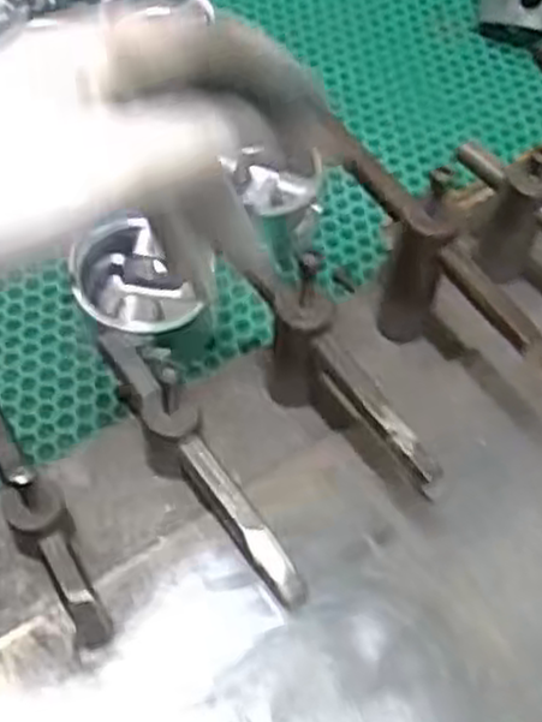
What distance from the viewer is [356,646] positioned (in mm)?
328

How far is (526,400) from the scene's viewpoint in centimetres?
39.8

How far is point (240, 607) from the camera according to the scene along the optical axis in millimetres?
334

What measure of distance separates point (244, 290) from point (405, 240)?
0.662ft

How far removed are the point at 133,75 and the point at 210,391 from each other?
152 mm

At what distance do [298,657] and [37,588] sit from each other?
0.339ft

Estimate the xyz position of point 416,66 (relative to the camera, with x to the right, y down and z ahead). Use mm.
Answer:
(114, -231, 719)

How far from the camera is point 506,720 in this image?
315 millimetres

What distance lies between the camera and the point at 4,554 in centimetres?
35.1

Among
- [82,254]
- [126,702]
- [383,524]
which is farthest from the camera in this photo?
[82,254]

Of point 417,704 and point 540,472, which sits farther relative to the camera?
point 540,472

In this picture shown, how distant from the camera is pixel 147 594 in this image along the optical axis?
33.4 cm

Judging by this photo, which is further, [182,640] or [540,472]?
[540,472]

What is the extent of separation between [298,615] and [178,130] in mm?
178

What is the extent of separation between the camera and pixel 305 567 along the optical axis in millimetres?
344

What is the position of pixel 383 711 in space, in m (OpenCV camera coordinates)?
(0.040, 0.124, 0.316)

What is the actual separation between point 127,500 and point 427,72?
479 millimetres

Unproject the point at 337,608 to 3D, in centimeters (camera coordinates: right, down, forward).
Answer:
(2.5, 9.3, 33.7)

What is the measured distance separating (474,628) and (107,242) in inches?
12.27

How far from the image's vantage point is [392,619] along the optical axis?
1.105 ft

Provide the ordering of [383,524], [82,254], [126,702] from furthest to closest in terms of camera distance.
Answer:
[82,254] → [383,524] → [126,702]

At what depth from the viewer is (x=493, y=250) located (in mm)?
426

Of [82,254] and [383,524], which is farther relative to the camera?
[82,254]
